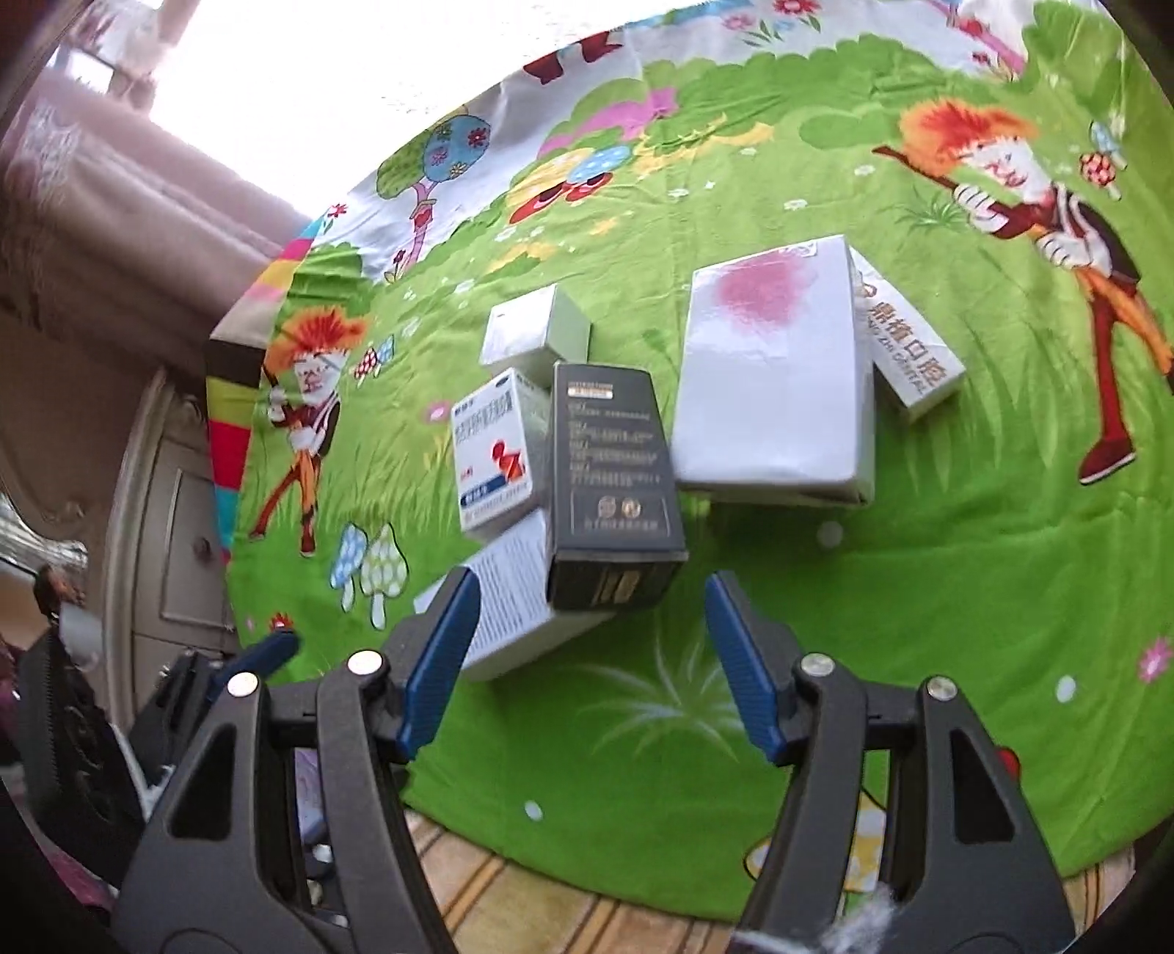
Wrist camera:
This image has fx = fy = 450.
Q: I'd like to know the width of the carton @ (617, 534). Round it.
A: I'd put it at 4 centimeters.
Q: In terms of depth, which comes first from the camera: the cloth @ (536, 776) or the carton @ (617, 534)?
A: It's the carton.
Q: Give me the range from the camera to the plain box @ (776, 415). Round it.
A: Somewhere near 13 centimeters.
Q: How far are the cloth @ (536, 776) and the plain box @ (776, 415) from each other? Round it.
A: They're about 18 centimeters apart.
